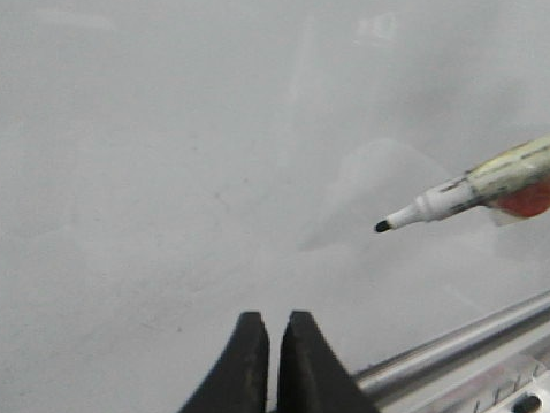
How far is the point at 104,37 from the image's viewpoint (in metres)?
0.18

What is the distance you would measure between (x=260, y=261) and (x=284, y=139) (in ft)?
0.19

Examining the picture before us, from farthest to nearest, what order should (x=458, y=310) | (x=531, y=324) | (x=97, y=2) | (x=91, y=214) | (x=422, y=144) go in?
(x=531, y=324) > (x=458, y=310) > (x=422, y=144) > (x=91, y=214) > (x=97, y=2)

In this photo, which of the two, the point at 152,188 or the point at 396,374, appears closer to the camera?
the point at 152,188

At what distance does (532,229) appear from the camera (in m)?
0.45

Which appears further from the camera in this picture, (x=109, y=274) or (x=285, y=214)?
(x=285, y=214)

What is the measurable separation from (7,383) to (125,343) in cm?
4.4

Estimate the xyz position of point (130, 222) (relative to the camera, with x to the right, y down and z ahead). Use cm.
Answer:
(-5.3, 0.6, 20.8)

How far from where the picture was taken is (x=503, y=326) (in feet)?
1.56

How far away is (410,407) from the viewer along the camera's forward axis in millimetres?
422

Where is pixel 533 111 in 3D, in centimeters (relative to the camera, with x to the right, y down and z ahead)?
(17.2, -6.4, 37.8)

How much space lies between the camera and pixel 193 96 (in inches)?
8.08

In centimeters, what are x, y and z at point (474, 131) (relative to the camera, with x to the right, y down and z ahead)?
(12.0, -4.5, 34.0)

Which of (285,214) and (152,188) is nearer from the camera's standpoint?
(152,188)

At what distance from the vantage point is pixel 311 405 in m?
0.08

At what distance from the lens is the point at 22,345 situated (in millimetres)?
198

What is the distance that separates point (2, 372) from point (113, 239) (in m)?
0.06

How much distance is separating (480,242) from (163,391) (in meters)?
0.25

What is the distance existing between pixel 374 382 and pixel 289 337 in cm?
28.6

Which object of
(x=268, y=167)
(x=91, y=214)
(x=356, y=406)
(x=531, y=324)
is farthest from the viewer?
(x=531, y=324)

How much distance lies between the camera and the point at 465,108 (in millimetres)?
324

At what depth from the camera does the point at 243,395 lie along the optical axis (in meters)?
0.08

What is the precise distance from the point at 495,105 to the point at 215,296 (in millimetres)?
211
